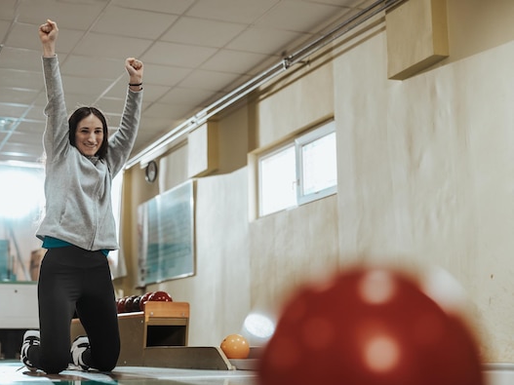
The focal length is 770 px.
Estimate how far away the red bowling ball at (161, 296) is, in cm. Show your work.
Edges: (148, 297), (172, 298)
Actual size ≈ 16.6 cm
Apparent size = √((172 − 148)² + (298 − 297)²) = 24 px
Depth = focal length × actual size / apparent size = 770 × 16.6 / 24 = 532.6 cm
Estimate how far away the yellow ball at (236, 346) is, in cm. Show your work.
Edges: (220, 346), (249, 346)
Actual size ≈ 17.8 cm
Apparent size = 249 − 220 = 29 px
Depth = focal length × actual size / apparent size = 770 × 17.8 / 29 = 472.6 cm
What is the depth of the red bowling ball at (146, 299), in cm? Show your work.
Edges: (150, 292), (141, 310)
Actual size ≈ 14.8 cm
Apparent size = √((150 − 141)² + (310 − 292)²) = 20 px
Depth = focal length × actual size / apparent size = 770 × 14.8 / 20 = 569.8 cm
